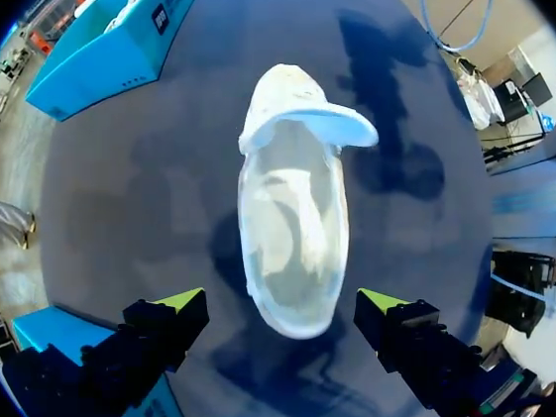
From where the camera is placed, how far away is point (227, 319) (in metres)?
0.23

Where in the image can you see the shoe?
(294, 218)

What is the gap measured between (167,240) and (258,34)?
0.37 metres

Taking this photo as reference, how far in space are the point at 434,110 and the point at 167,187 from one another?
0.46m

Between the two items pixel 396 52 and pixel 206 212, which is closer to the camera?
pixel 206 212

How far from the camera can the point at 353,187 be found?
0.836ft

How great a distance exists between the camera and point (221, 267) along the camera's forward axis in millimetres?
237

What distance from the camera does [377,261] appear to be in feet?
0.81

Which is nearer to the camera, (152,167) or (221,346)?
(221,346)

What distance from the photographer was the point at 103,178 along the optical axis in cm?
24.0

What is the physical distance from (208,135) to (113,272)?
9.58 inches

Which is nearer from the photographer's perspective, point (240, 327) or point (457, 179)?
point (240, 327)

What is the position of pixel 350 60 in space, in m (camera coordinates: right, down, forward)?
(0.122, -0.255, 0.280)

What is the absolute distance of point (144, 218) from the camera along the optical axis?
23.8 cm

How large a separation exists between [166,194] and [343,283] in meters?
0.25

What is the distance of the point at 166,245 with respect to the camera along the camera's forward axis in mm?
236

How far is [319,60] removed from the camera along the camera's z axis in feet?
0.90

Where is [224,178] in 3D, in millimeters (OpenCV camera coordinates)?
(-65, -36, 248)
